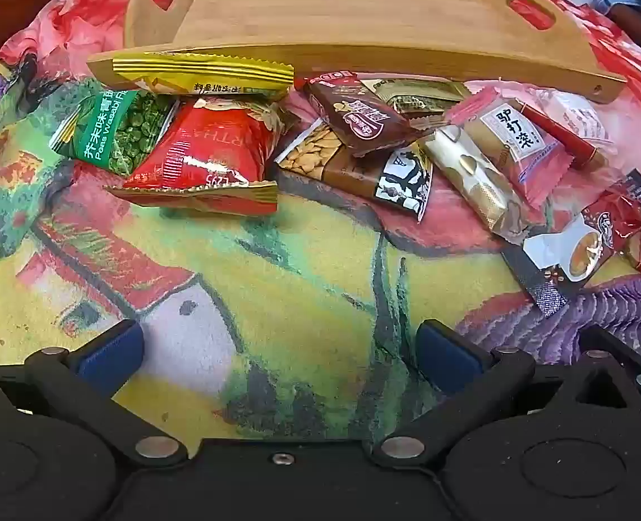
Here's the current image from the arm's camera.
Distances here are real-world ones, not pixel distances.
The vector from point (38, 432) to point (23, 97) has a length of 0.27 m.
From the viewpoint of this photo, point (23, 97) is 0.22 m away.
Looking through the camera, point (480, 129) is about 0.20 m away.
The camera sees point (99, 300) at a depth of 0.15 m.
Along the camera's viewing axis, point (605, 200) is 0.18 m out.
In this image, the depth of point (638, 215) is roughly 0.18 m.
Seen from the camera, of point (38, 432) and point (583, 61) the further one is point (583, 61).
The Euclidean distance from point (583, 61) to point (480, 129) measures 0.17 m.
